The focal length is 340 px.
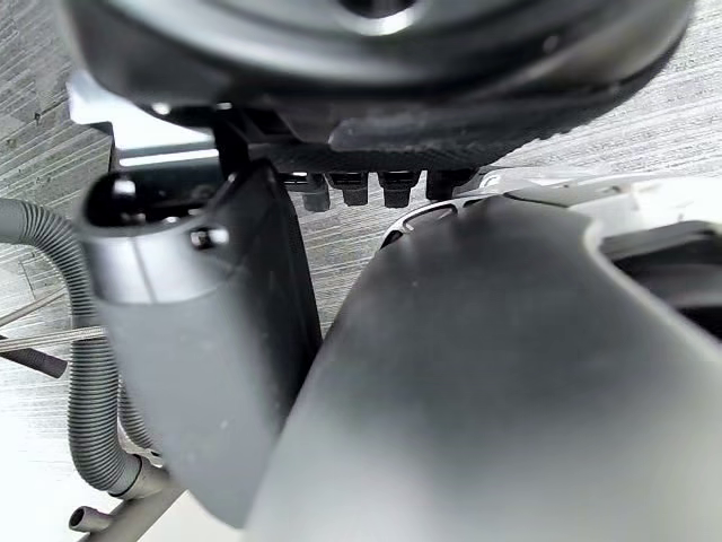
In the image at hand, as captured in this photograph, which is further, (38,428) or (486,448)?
(38,428)

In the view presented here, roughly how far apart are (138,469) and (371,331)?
548 millimetres

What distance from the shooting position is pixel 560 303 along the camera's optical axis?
0.244 feet

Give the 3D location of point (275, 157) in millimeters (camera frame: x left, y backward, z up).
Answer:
(20, -75, 26)

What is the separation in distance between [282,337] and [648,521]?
59 millimetres

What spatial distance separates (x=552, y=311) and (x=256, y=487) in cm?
6.9

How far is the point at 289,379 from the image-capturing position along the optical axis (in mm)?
64

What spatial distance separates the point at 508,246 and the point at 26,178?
124.0 cm

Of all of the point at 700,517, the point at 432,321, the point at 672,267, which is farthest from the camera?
the point at 672,267

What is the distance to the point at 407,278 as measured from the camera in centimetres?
9.7

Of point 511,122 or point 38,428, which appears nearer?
point 511,122

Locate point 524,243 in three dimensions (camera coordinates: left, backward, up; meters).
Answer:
(-0.048, -0.105, 0.010)

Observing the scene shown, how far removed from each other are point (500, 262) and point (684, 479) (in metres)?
0.06

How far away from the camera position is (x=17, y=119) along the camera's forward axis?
85.8cm

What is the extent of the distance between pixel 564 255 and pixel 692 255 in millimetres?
47

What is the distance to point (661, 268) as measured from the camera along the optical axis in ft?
0.33

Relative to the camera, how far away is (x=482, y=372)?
0.06 m

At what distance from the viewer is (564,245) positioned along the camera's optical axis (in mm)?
99

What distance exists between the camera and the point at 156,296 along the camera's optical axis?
4.9cm

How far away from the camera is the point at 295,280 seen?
0.223 feet

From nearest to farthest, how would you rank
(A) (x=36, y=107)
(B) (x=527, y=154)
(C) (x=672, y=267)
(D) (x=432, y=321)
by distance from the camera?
(D) (x=432, y=321) < (C) (x=672, y=267) < (B) (x=527, y=154) < (A) (x=36, y=107)

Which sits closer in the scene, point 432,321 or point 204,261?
point 204,261

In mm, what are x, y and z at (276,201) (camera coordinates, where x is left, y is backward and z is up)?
(17, -64, 14)
